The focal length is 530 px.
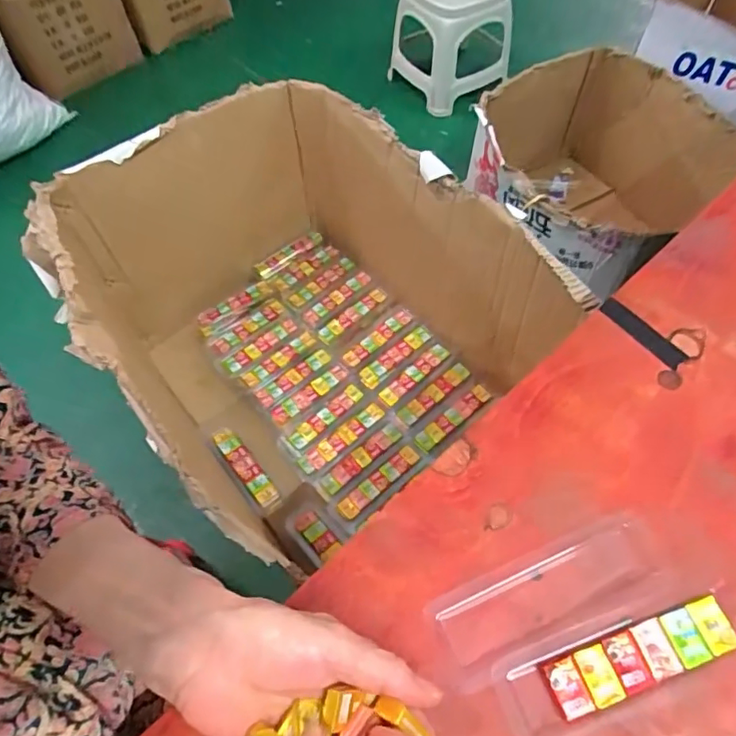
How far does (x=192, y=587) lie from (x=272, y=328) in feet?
1.904

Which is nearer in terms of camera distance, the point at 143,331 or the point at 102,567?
the point at 102,567

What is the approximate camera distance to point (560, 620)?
0.940ft

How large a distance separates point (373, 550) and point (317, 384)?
1.530 feet

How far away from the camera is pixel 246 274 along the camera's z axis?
0.870 metres

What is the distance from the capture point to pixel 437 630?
0.284m

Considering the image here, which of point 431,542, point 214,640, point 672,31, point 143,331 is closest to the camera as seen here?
point 214,640

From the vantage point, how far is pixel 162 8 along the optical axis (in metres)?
1.847

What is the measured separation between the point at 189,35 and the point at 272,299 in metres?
1.814

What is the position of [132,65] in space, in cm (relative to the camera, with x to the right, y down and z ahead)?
(-83.1, -106.5, 185.8)

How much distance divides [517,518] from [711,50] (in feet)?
4.702

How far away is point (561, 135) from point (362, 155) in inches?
38.69

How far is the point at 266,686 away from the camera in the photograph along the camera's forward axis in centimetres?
23.2

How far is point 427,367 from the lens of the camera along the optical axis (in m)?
0.762

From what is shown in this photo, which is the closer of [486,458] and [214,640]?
[214,640]

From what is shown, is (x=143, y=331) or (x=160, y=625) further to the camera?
(x=143, y=331)

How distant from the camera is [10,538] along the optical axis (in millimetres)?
299

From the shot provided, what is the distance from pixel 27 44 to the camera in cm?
153.9

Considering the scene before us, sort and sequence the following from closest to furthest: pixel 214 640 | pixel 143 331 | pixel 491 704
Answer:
1. pixel 214 640
2. pixel 491 704
3. pixel 143 331

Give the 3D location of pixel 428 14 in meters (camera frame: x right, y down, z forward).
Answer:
(0.188, -1.096, 1.636)

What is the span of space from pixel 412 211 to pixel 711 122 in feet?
3.097

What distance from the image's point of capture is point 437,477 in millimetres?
333

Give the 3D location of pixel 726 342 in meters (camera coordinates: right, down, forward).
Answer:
(0.256, -0.018, 0.377)
